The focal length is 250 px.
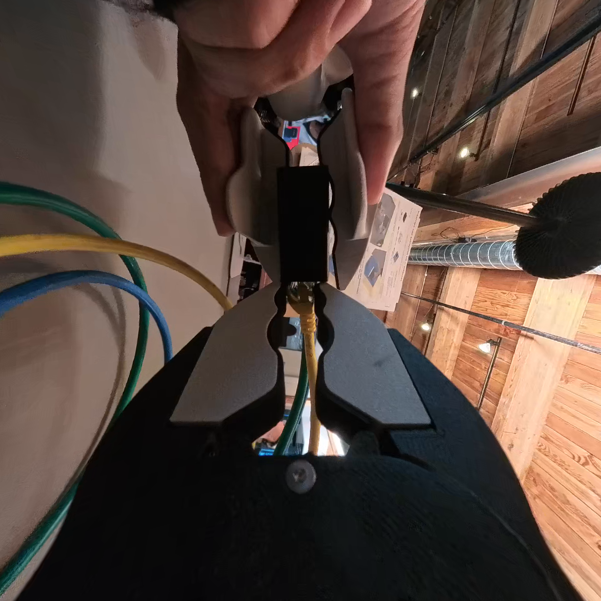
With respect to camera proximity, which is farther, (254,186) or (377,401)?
(254,186)

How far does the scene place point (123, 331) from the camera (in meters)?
0.178

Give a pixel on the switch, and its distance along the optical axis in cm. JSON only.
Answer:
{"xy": [304, 224], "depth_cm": 12.2}

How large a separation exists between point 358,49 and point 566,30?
476.0 cm

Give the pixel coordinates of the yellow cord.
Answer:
[97,245]

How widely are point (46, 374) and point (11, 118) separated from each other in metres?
0.105

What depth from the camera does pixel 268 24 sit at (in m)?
0.060

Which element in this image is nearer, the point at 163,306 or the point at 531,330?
the point at 163,306

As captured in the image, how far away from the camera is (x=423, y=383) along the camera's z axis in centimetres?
7.3

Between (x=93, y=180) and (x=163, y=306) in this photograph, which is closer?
(x=93, y=180)

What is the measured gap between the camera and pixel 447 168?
4.252m

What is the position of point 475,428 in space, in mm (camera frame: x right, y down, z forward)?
(43, 32, 62)

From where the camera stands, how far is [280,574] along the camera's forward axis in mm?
39

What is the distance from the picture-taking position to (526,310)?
2.679 m

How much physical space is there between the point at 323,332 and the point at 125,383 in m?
0.172

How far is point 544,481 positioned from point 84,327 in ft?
11.602

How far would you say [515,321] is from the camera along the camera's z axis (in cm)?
276.6

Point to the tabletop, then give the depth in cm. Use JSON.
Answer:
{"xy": [81, 114], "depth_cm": 11.6}

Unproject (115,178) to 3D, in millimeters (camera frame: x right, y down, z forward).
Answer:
(-107, -70, 145)

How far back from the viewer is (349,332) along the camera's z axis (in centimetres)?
9.3
